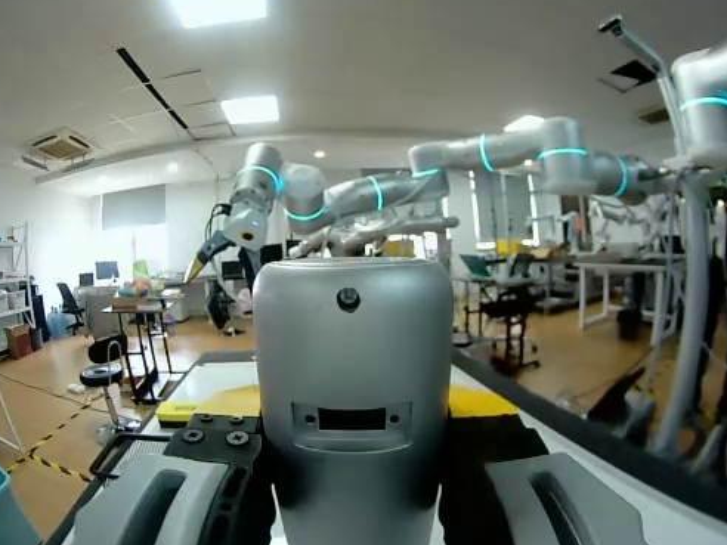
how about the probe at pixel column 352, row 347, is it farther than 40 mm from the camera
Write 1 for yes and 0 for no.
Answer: 1
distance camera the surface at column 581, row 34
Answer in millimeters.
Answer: 1477
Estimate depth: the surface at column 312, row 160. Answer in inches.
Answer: 181
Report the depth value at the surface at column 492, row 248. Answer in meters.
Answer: 4.69
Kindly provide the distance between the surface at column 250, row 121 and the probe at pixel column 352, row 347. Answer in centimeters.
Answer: 380
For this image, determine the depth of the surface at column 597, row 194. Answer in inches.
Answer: 24
